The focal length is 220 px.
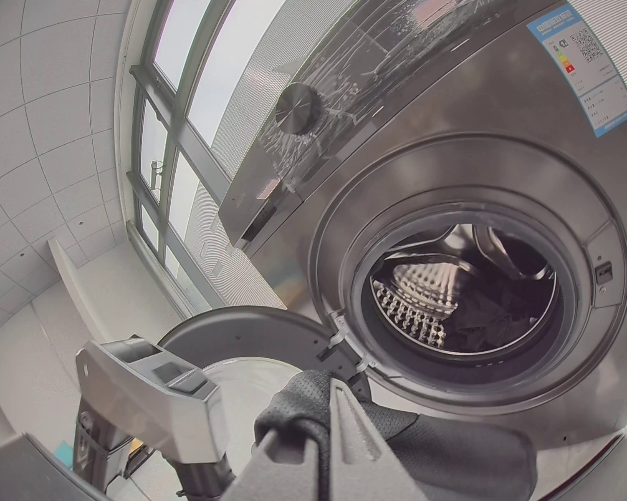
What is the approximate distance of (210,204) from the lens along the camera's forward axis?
160.3 centimetres

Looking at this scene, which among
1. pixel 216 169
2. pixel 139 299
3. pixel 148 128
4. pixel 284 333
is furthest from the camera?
pixel 139 299

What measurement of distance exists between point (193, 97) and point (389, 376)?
75.20 inches

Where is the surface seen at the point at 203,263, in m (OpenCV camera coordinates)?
(-1.232, 0.138, 2.285)

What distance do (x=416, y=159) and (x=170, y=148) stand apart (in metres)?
2.133

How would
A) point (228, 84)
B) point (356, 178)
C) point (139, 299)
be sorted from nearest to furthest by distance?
point (356, 178)
point (228, 84)
point (139, 299)

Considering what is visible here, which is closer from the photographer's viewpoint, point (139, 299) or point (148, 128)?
point (148, 128)

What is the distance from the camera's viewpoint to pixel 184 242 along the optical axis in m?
2.394

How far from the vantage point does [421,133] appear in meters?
0.178

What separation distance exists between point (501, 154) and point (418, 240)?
0.388 meters

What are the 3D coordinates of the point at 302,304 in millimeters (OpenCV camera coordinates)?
(-21, 103, 408)

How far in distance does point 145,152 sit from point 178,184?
2.379ft

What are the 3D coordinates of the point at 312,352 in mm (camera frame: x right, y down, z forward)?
(-3, 172, 342)

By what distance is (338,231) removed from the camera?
0.290 m

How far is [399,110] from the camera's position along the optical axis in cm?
17.7

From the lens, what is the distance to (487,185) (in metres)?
0.170

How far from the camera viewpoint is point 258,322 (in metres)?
0.336

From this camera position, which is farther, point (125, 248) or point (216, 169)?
point (125, 248)

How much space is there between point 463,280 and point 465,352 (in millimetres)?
201

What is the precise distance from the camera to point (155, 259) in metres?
3.165

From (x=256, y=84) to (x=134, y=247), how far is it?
371.7 centimetres

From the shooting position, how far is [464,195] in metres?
0.187

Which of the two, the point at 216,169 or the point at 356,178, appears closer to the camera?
the point at 356,178
